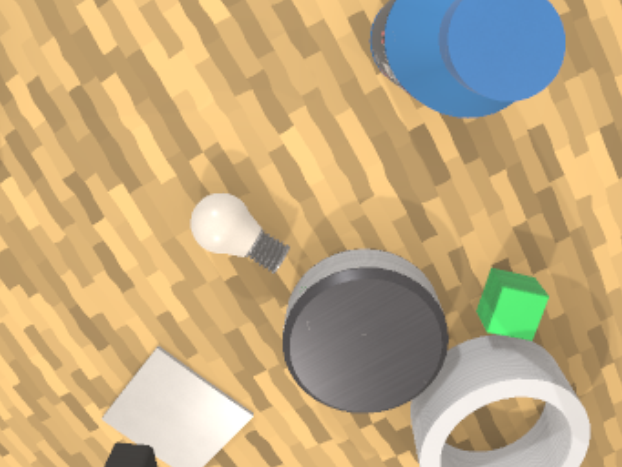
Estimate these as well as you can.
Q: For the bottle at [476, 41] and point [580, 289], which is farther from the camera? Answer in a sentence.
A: Looking at the bottle at [476, 41] and point [580, 289], the one further back is point [580, 289].
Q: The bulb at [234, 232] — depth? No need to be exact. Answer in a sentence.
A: The distance between the lens and the bulb at [234, 232] is 28 cm.
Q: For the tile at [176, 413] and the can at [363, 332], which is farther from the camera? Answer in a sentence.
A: Of the tile at [176, 413] and the can at [363, 332], the more distant from the viewpoint is the tile.
